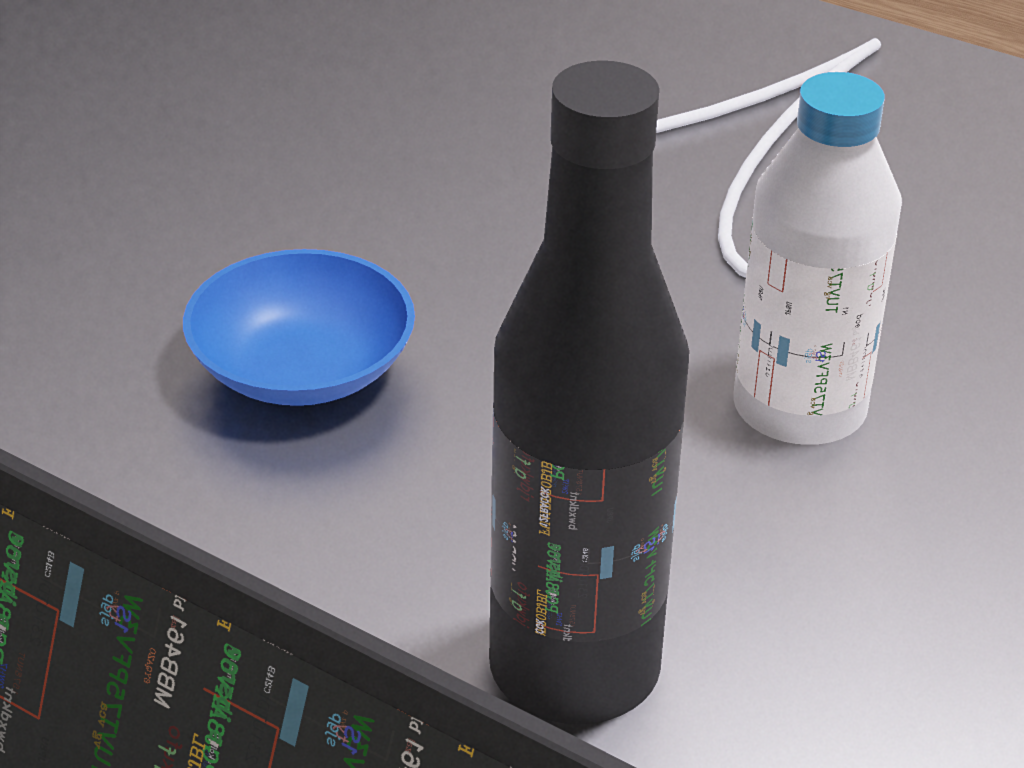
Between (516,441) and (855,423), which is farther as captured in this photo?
(855,423)

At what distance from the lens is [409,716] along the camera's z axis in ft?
1.454

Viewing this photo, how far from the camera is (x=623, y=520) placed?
65.7cm

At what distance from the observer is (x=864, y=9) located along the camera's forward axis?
7.866 feet

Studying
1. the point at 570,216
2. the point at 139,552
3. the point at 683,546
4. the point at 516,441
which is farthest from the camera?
the point at 683,546

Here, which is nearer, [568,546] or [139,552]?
[139,552]

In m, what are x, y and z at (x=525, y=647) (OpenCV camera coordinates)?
(0.004, 0.087, 0.699)

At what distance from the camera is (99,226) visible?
93.3 centimetres

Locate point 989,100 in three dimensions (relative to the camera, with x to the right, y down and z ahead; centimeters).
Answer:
(23.2, -13.8, 102.7)

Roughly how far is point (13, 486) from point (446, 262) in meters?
0.443

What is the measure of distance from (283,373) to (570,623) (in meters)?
0.215

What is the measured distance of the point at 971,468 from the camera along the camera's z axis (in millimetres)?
819

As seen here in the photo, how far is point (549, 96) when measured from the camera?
3.356ft

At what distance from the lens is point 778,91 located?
1023mm

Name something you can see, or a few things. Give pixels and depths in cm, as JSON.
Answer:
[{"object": "bottle", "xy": [818, 268], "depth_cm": 77.4}]

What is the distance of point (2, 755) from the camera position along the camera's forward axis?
50.6cm

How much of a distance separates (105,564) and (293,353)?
0.385m

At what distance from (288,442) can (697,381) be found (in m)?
0.167
